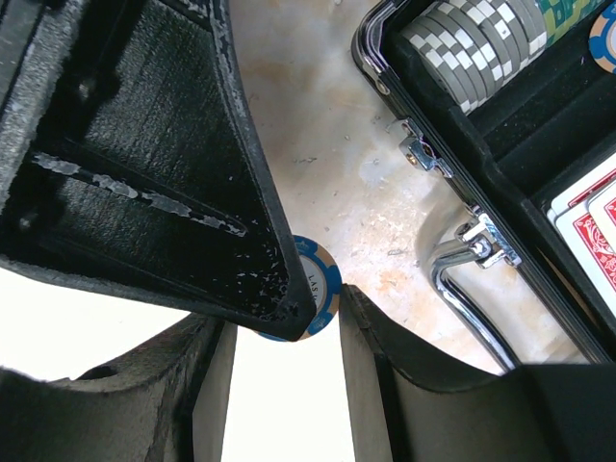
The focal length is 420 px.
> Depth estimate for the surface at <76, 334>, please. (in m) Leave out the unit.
0.211
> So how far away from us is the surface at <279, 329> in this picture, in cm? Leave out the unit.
11.5
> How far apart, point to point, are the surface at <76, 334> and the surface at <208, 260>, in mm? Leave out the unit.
151
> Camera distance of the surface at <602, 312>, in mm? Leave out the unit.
178
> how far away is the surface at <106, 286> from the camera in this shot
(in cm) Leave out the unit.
9.3
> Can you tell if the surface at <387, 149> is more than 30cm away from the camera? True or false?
False
